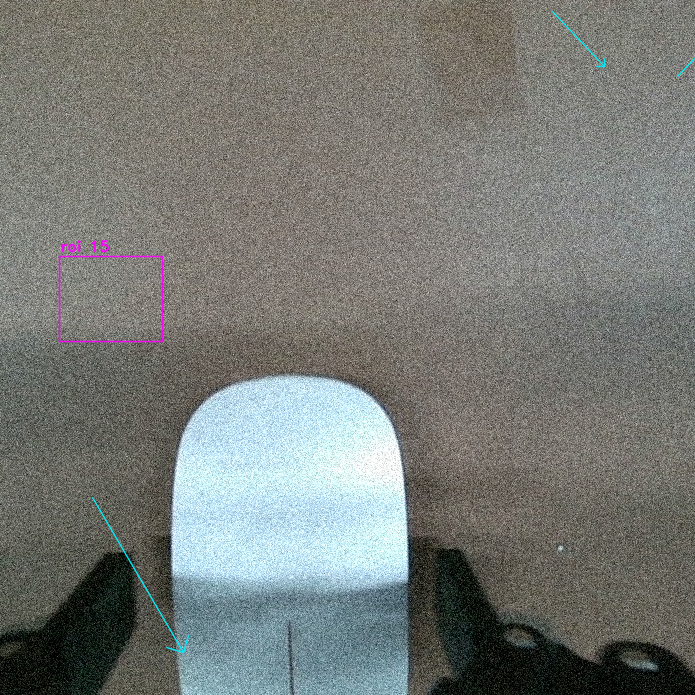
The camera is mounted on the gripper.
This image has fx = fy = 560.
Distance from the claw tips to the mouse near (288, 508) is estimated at 3.8 cm.
